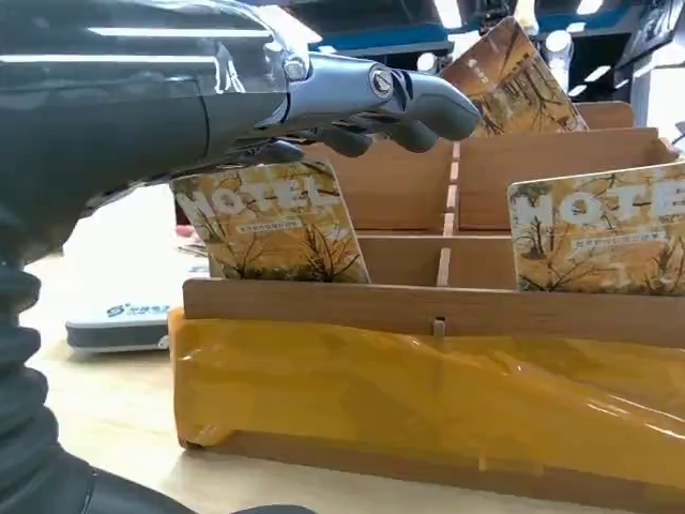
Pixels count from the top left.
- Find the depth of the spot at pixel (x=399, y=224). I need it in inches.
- 10.4 in.
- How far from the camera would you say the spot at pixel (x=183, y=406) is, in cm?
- 17.5 cm.
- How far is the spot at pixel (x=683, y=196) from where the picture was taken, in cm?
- 11.2 cm.
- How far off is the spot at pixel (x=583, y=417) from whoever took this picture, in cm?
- 13.6 cm.
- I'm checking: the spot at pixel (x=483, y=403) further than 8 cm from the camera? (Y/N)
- Y.
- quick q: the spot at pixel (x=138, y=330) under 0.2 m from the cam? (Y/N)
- N.
